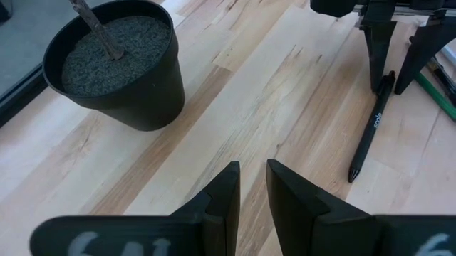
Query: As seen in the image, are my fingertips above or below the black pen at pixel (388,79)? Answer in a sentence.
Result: In the image, the fingertips are below the black pen at pixel (388,79).
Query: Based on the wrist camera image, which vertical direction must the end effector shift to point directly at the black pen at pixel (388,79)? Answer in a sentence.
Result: I'd say up.
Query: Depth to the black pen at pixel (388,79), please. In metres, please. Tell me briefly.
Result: Looks like 0.260 meters.
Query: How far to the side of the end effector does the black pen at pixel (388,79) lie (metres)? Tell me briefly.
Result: Roughly 0.169 meters to the right.
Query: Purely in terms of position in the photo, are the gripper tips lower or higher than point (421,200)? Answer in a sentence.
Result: In the photo, the gripper tips appear higher than point (421,200).
